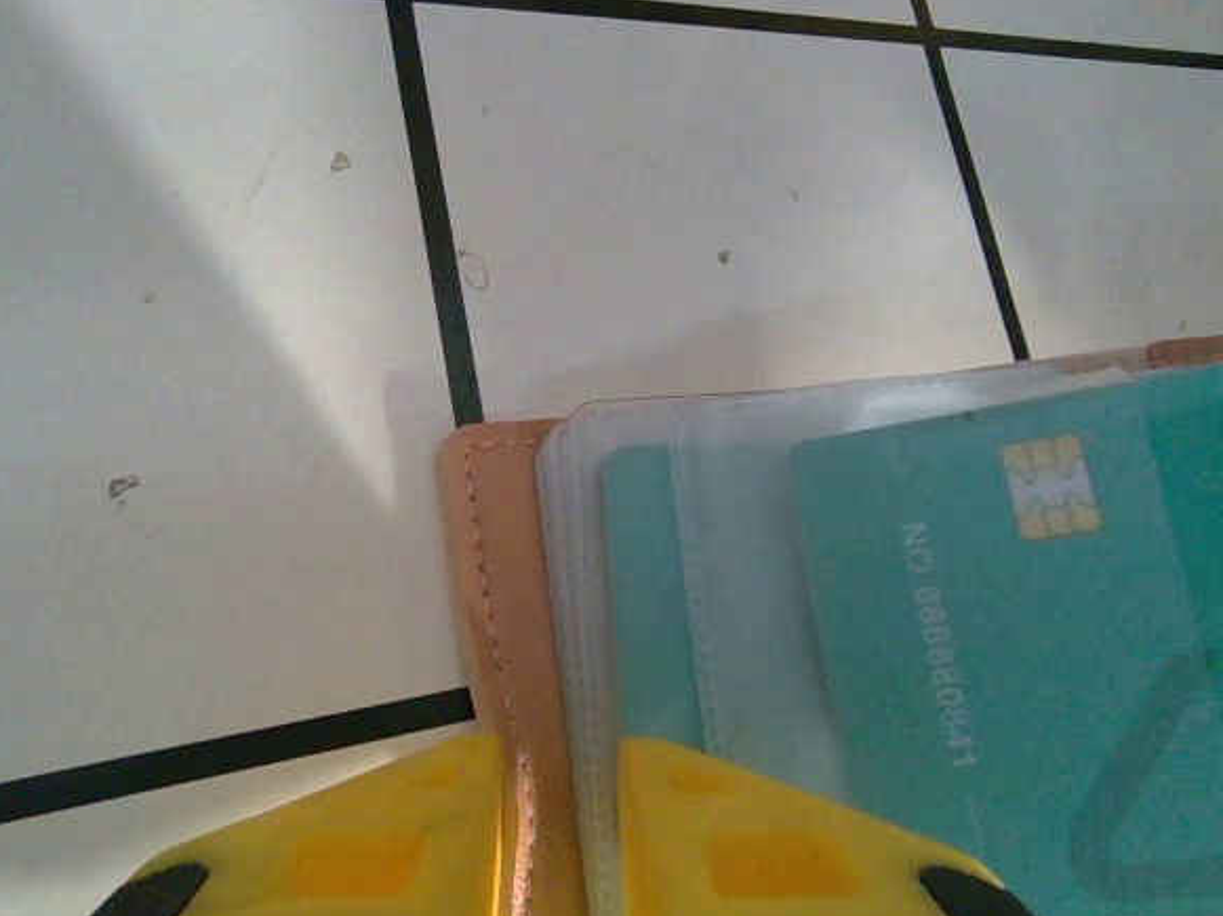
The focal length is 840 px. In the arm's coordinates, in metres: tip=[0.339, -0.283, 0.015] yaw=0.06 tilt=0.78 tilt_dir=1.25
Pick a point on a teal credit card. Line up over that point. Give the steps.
Teal credit card: at (1015, 561)
Where the gripper would land: (553, 778)
Offset right in the picture ≈ 0.048 m
Offset up in the picture ≈ 0.024 m
Picture right, in the arm's axes = (cos(yaw), sin(yaw)) = (cos(0.06), sin(0.06)) = (0.998, 0.060)
Picture up, in the arm's axes = (-sin(yaw), cos(yaw)) = (-0.060, 0.998)
Move = offset right × picture right + offset up × picture up = 0.048 × (0.998, 0.060) + 0.024 × (-0.060, 0.998) = (0.046, 0.027) m
New position = tip + move = (0.339, -0.283) + (0.046, 0.027) = (0.385, -0.256) m
Distance to move = √(0.046² + 0.027²) = 0.053 m
Lined up before the move (within 0.02 m)? 0.053 ≥ 0.02, so no
